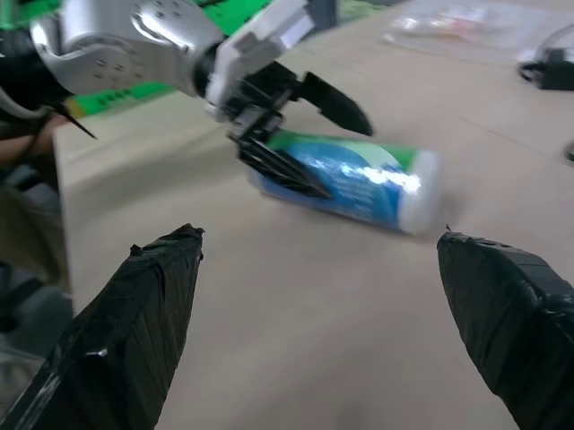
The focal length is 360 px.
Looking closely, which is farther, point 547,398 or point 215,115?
point 215,115

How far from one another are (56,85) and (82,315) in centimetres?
27.4

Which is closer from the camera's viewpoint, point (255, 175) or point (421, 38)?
point (255, 175)

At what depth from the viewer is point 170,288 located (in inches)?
2.99

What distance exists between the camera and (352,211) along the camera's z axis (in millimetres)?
250

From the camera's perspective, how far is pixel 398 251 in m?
0.238

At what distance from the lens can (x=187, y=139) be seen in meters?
0.399

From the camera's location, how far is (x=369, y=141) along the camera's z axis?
0.330 metres

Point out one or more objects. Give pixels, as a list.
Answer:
- beige desk [297,331]

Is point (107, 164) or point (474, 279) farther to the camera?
point (107, 164)

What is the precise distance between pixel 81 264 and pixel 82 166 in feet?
0.530

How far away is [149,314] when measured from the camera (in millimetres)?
65

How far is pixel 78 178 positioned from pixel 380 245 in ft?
1.063

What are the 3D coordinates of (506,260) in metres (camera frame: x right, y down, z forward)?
(0.047, 0.010, 0.074)

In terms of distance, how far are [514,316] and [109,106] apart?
0.567 m

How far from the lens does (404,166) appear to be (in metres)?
0.228

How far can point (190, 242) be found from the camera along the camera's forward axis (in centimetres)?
9.3

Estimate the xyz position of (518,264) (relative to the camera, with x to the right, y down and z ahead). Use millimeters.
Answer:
(48, 10, 72)
